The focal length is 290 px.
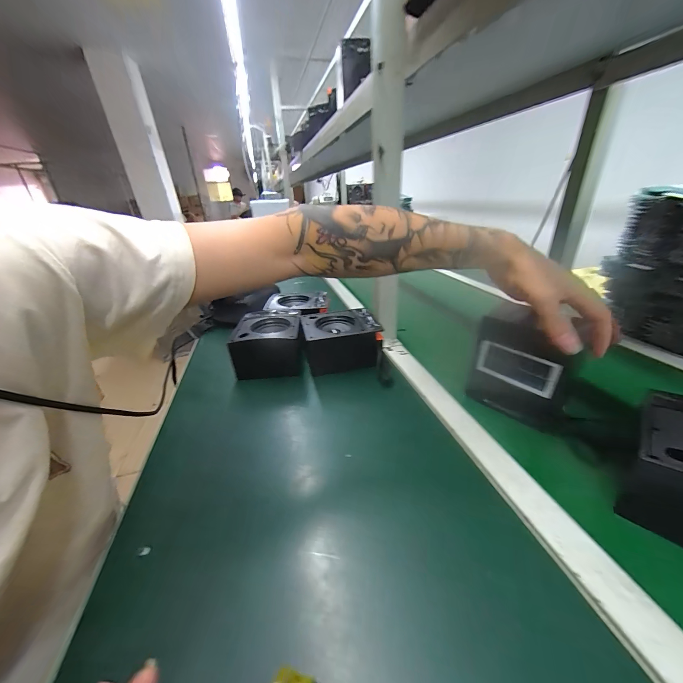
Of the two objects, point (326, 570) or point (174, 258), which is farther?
point (326, 570)

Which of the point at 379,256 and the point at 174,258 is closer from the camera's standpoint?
the point at 174,258

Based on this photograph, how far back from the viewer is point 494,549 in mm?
283

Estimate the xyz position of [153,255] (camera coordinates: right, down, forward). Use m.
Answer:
(-0.157, -0.072, 0.240)

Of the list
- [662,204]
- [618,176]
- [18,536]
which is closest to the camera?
[18,536]

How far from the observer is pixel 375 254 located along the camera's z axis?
32.3cm

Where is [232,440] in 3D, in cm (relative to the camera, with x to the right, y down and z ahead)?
(-16.7, 15.2, 44.1)

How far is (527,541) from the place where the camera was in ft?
0.90

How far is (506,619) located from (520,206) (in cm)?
127.5

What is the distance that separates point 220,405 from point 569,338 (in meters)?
0.48

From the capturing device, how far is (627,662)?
0.652 feet

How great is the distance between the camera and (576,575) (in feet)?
0.80

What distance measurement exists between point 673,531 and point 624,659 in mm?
166

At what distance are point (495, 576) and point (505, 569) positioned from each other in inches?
0.49

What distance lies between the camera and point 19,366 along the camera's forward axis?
20.0 centimetres

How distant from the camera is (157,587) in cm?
34.1

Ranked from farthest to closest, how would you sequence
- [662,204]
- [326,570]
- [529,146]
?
[529,146]
[662,204]
[326,570]

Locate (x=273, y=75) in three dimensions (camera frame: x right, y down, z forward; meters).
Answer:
(-0.411, -1.602, 1.742)

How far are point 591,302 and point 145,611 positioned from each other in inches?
23.61

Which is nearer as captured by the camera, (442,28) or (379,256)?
(379,256)

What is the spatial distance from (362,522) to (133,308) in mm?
353

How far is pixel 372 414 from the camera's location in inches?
17.57

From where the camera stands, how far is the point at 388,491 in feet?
1.23
